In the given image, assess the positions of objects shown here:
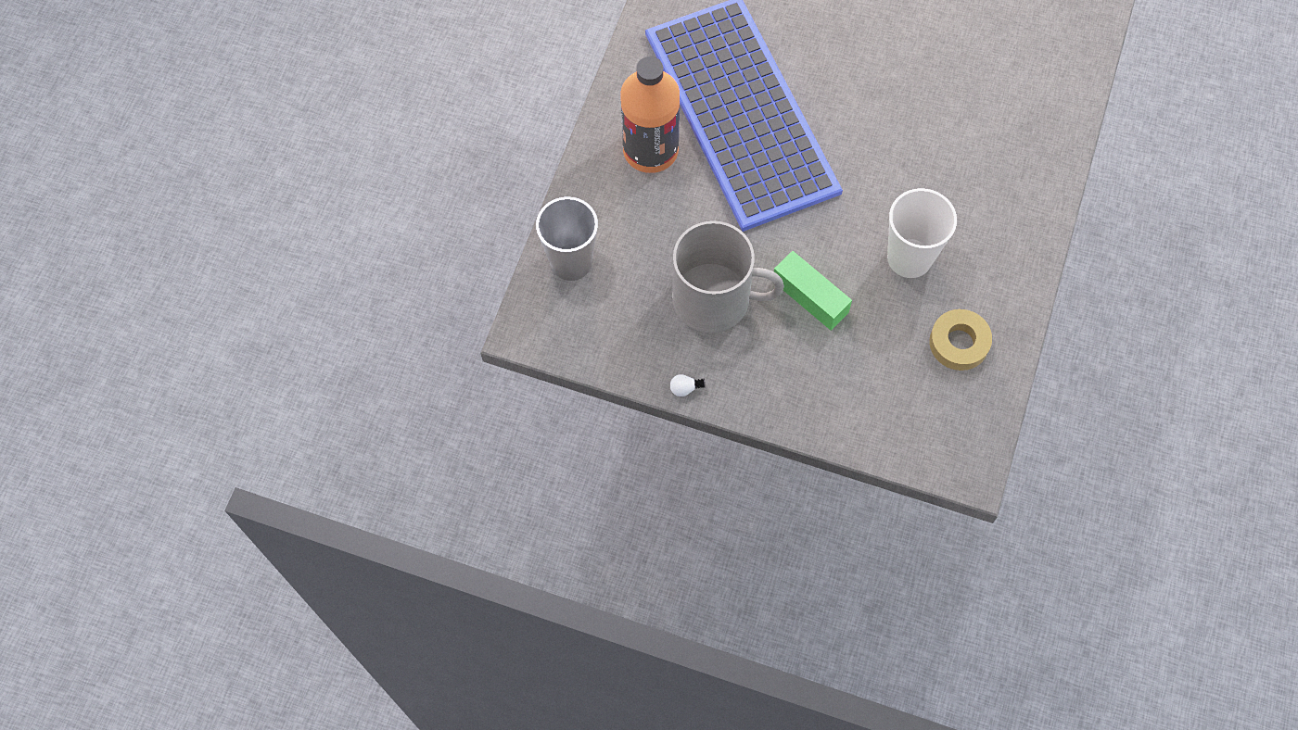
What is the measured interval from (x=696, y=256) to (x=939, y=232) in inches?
11.05

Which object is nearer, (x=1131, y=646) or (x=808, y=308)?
(x=808, y=308)

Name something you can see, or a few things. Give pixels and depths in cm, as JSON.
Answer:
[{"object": "keyboard", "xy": [744, 114], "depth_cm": 188.0}, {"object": "cup", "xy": [568, 232], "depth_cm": 180.7}]

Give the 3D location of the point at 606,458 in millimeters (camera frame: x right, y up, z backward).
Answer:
(-65, -143, -2375)

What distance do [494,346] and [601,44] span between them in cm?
102.8

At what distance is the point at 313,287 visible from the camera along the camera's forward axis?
2.488m

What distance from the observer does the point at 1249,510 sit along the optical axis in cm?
233.6

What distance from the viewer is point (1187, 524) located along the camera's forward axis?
2328 mm

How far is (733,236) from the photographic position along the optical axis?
1.737m

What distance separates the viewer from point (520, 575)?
7.563 feet

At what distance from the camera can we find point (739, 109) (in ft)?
6.178

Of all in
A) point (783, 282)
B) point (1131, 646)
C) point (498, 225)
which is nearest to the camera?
point (783, 282)

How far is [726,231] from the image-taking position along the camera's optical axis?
5.691 feet

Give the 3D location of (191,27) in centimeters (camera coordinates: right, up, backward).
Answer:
(-79.2, 58.5, -267.9)

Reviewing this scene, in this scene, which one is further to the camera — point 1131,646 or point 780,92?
point 1131,646

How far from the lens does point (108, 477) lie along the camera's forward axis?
2.368 metres

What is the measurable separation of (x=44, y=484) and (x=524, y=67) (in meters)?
1.031

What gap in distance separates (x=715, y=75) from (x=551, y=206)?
0.302 m
